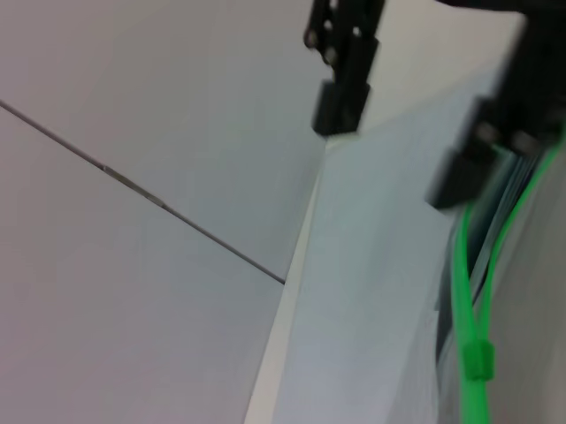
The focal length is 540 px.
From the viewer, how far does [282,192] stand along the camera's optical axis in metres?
0.450

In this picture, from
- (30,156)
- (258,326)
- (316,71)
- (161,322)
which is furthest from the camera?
(316,71)

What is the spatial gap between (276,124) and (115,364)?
22.7 cm

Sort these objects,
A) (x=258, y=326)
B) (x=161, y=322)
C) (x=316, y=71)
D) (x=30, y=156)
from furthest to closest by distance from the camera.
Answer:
(x=316, y=71) → (x=258, y=326) → (x=161, y=322) → (x=30, y=156)

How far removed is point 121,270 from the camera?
0.354 meters

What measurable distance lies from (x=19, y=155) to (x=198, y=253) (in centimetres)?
13.4

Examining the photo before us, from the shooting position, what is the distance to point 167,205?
0.380 meters

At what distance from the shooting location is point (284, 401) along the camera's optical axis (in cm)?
37.6

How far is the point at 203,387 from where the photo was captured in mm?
383

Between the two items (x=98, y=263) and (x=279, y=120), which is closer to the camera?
(x=98, y=263)

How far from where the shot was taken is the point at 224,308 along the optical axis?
0.401 m

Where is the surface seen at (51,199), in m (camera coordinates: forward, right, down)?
(0.330, -0.137, -0.009)

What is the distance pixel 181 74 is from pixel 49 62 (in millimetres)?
94

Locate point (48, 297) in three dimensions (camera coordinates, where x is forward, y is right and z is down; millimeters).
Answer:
(322, -136, 49)

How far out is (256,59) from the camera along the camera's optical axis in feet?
1.463

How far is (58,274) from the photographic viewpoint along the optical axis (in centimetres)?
32.8

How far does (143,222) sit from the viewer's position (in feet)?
1.206

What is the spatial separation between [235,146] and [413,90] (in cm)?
14.9

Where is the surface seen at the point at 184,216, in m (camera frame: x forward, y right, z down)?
(0.388, -0.067, 0.002)

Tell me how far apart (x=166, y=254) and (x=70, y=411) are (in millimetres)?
113

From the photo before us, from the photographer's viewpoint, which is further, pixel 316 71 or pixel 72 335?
pixel 316 71

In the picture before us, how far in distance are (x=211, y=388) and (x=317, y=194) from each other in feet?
0.596

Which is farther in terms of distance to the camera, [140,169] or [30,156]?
[140,169]
